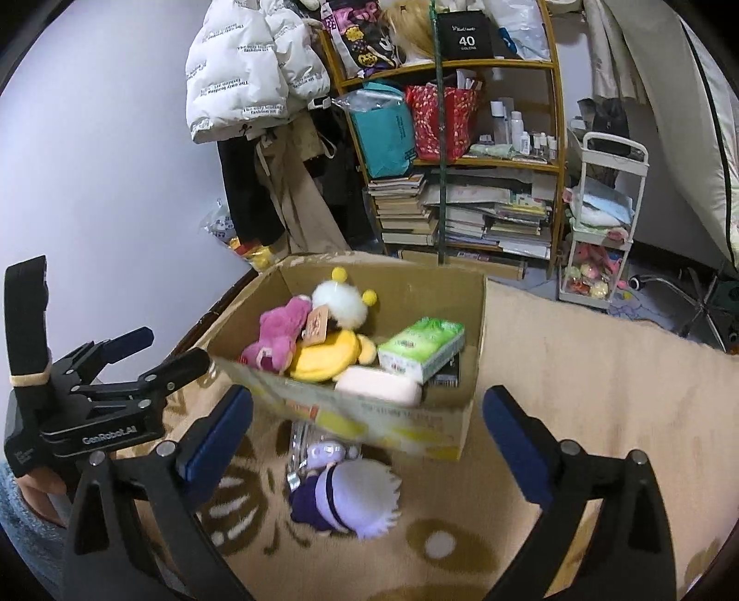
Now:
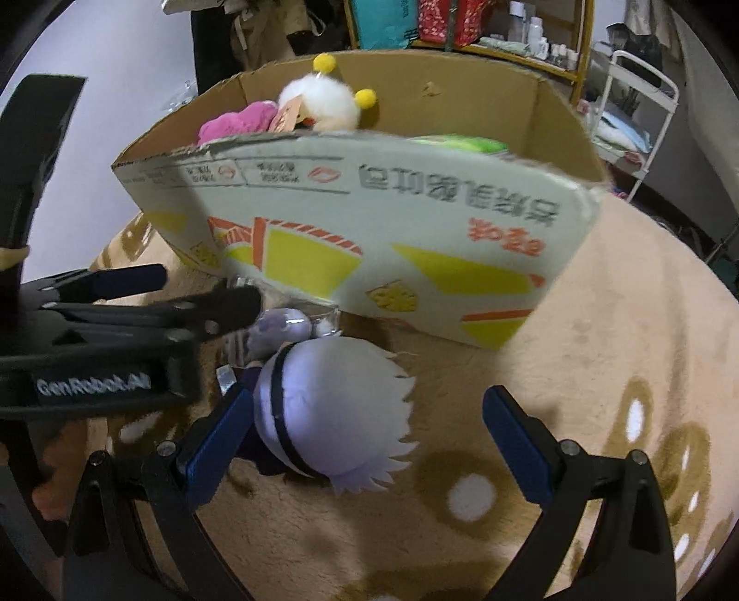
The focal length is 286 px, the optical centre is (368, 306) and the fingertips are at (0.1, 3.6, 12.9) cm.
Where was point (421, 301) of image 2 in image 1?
[402, 443]
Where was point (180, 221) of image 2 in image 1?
[260, 392]
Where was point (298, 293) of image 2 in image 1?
[337, 434]
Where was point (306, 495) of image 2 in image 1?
[343, 543]
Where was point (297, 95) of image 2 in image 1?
[324, 303]
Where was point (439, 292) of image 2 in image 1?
[408, 440]
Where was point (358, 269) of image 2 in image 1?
[367, 430]
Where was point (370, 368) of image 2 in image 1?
[375, 476]
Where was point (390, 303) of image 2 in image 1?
[387, 443]
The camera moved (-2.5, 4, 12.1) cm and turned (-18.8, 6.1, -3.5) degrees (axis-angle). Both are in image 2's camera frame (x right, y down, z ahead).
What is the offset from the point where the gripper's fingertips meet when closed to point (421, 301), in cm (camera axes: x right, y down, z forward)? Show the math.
Match in image 1: (402, 443)
Lens distortion: small
With the camera's turn undone = (402, 443) rotated by (18.8, -6.1, 3.5) degrees = (365, 340)
Parallax in x = 365 - 421 = -56 px
Pixels from centre = 365 - 368 = -3 px
Depth = (focal length * move right - pixels from centre * move ahead) / parallax = (286 * (-2.5) - (-3) * 12.1) / (-56) = (-715 - (-36.3)) / (-56) = -678.7 / (-56) = 12.1 cm
Right of the camera = (x - centre x) * depth / focal length = (421 - 368) * 12.1 / 286 = 2.2 cm
Down from the camera = (y - centre y) * depth / focal length = (301 - 306) * 12.1 / 286 = -0.2 cm
Offset = (right, down, depth) - fingertips = (2.2, -0.2, 12.1) - (0.1, 3.6, 12.9) = (2.1, -3.8, -0.8) cm
Is that point where the fingertips would close? no
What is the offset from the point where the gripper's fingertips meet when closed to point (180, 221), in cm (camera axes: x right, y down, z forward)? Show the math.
Match in image 1: (260, 392)
Lens distortion: too large to triangulate
Depth by eye ~ 13.3 cm
Right of the camera ~ -10.8 cm
Down from the camera ~ -4.9 cm
Offset = (right, down, depth) - fingertips = (-10.8, -4.9, 13.3) - (0.1, 3.6, 12.9) = (-10.9, -8.5, 0.4) cm
Is that point where the fingertips would close? no
